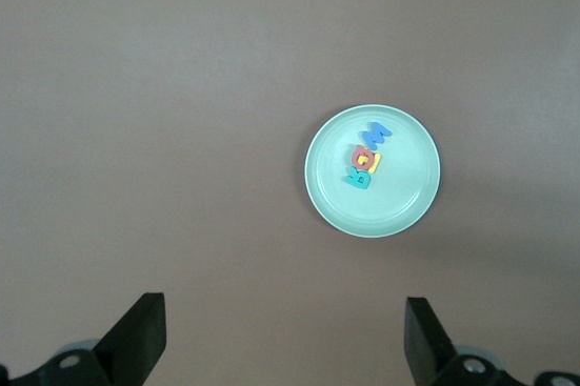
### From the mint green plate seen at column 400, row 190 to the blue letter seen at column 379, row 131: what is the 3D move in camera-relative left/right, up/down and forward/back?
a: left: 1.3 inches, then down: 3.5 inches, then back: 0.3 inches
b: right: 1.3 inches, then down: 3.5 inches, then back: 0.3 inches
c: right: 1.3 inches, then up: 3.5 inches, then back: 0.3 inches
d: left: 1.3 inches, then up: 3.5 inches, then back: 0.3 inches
d

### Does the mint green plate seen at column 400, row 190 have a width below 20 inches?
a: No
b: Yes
b

